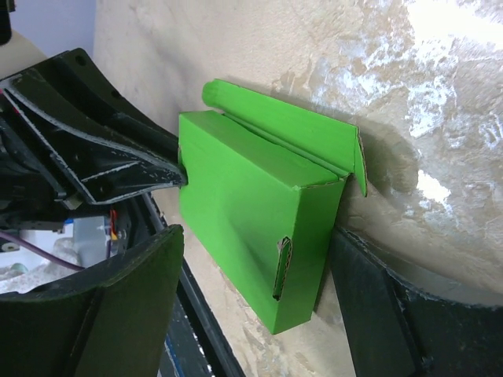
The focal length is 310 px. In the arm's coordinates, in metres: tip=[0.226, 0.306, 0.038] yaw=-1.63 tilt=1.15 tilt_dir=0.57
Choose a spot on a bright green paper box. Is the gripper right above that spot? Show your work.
Bright green paper box: at (259, 199)
Where the gripper would land: (254, 230)
Error right in the picture ≈ 0.008 m
Error up in the picture ≈ 0.015 m
Picture right, in the arm's axes = (cos(yaw), sin(yaw)) = (cos(-1.63), sin(-1.63)) = (-0.059, -0.998)
Picture up, in the arm's axes = (-sin(yaw), cos(yaw)) = (0.998, -0.059)
Move = error right × picture right + error up × picture up = 0.008 × (-0.059, -0.998) + 0.015 × (0.998, -0.059) = (0.014, -0.009) m
Goal = tip + move = (0.226, 0.306) + (0.014, -0.009) = (0.240, 0.297) m
Length of the move = √(0.014² + (-0.009)²) = 0.017 m
Lined up (within 0.02 m)? 0.017 < 0.02, so yes
